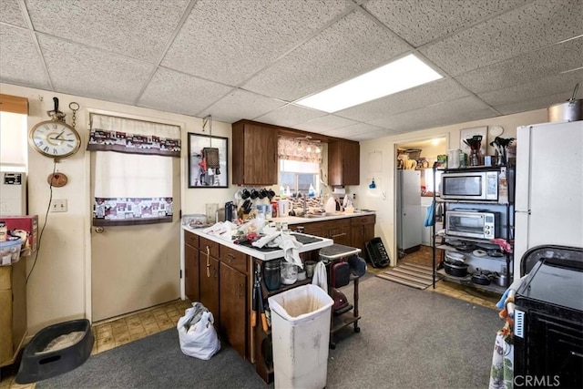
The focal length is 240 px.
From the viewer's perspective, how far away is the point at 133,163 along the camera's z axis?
2.61m

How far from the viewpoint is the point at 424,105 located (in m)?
2.64

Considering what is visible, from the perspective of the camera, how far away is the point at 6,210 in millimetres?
1972

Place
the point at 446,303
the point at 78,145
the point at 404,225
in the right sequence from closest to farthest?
1. the point at 78,145
2. the point at 446,303
3. the point at 404,225

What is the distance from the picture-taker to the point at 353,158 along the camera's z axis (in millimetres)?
4562

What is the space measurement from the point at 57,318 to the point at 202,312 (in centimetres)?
141

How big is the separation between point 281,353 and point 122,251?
6.87 feet

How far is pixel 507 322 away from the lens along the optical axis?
3.58 ft

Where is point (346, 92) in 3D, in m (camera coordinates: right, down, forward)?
(0.52, -0.97, 2.32)

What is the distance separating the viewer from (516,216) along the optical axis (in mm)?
2109

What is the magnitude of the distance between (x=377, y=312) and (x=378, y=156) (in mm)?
2681

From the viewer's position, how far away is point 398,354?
196 centimetres

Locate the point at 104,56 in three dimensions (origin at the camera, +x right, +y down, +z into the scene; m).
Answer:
(-1.26, -0.92, 1.64)

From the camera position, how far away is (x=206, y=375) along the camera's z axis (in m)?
1.75

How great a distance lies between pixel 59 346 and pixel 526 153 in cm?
412

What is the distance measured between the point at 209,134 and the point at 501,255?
3.85 metres

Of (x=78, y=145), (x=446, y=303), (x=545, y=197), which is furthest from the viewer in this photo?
(x=446, y=303)

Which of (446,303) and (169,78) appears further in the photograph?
(446,303)

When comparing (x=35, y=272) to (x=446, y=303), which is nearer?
(x=35, y=272)

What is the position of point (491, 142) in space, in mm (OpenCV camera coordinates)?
(2553, -663, 3121)

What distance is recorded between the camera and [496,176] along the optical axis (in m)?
2.77

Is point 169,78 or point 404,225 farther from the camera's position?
point 404,225

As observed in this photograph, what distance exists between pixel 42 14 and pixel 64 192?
1.65 m
